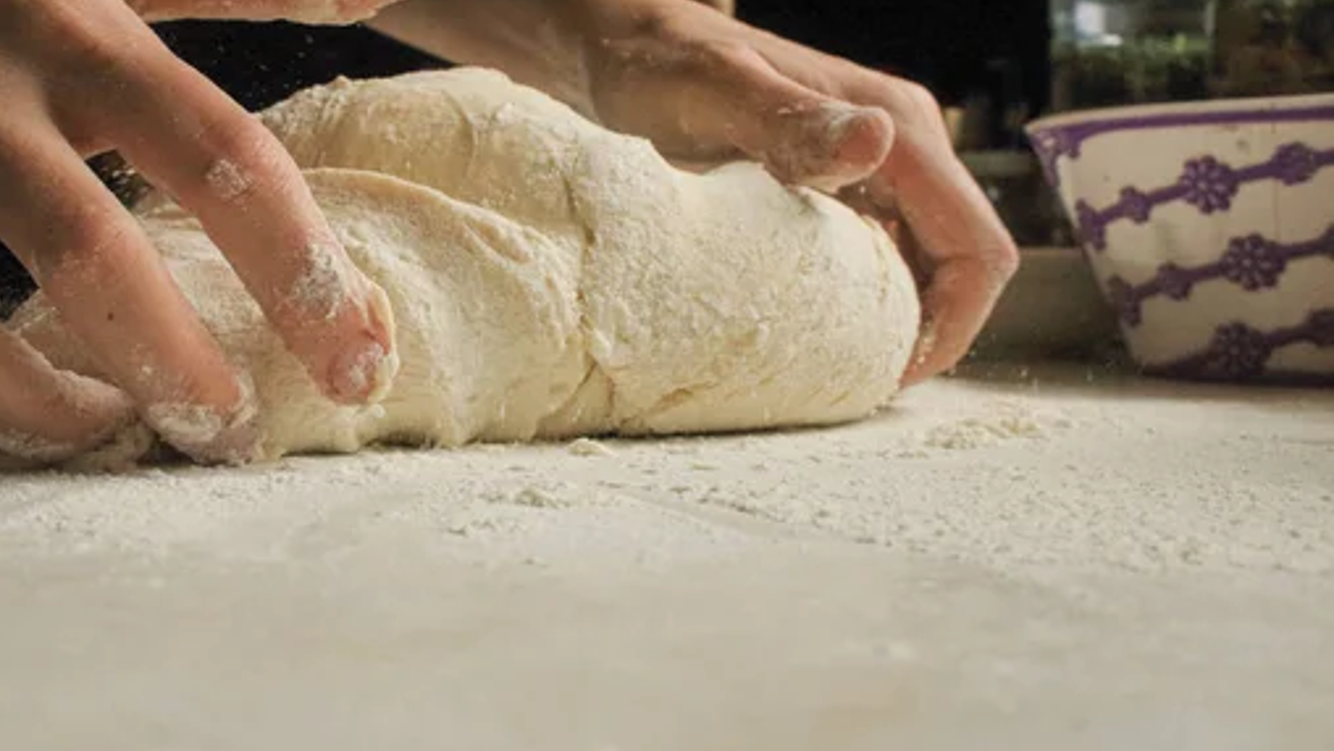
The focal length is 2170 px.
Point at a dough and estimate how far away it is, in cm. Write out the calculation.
Position in the image: (552, 282)
Edge pixels: (32, 305), (915, 313)
Span in pixels = sqrt((915 - 32)**2 + (313 - 305)**2) = 883 px
Actual span ~ 24.0 cm
Depth = focal length * actual span / span in pixels = 2170 * 24.0 / 883 = 59.0 cm
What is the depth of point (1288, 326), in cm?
75.2
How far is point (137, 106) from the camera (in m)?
0.49
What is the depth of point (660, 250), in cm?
59.1
